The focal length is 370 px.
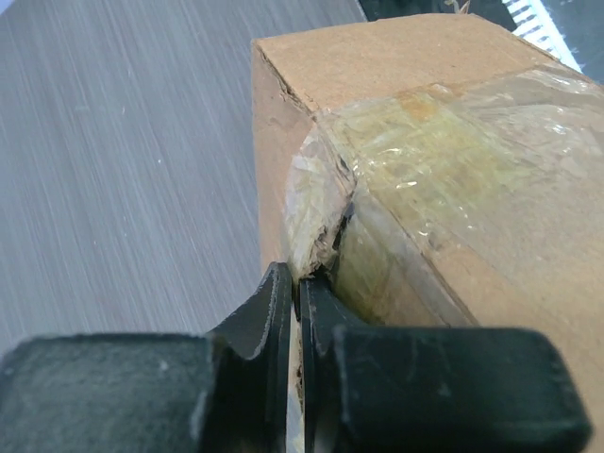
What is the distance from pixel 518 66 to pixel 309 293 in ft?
0.375

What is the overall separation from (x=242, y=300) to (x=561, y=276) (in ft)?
1.180

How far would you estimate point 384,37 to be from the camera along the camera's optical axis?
5.80 inches

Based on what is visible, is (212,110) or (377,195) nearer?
(377,195)

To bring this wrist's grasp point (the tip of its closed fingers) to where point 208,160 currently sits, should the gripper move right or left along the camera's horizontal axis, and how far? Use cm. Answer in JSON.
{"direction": "left", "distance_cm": 10.8}

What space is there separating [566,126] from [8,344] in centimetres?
73.1

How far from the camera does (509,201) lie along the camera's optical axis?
97 millimetres

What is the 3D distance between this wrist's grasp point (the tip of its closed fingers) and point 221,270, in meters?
0.293

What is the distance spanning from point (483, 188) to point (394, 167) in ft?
0.081

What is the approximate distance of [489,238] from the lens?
0.299 feet

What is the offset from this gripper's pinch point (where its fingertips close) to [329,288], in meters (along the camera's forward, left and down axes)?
(-0.024, -0.012, 0.002)

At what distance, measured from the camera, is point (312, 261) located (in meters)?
0.118

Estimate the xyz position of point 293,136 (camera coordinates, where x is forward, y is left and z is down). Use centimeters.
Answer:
(12.8, 0.3, -3.2)

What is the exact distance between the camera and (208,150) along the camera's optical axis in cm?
43.7

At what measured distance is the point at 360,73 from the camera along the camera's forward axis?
130mm

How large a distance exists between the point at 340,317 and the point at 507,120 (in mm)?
83

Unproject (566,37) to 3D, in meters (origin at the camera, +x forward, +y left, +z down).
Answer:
(0.306, -0.221, -0.160)

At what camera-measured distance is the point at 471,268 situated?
8.7 centimetres

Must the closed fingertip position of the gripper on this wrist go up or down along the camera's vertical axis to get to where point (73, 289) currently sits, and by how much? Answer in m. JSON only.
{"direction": "down", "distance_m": 0.067}

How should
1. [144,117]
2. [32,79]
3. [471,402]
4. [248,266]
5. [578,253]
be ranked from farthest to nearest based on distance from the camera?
[32,79] > [144,117] > [248,266] > [578,253] > [471,402]

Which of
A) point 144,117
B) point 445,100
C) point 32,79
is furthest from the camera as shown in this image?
point 32,79

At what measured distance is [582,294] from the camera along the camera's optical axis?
0.084 m

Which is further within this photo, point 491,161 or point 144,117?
point 144,117

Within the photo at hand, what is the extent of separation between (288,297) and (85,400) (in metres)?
0.081

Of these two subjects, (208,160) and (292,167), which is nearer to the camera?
(292,167)

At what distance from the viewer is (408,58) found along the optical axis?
13.8cm

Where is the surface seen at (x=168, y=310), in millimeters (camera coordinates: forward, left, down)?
(453, 165, 101)
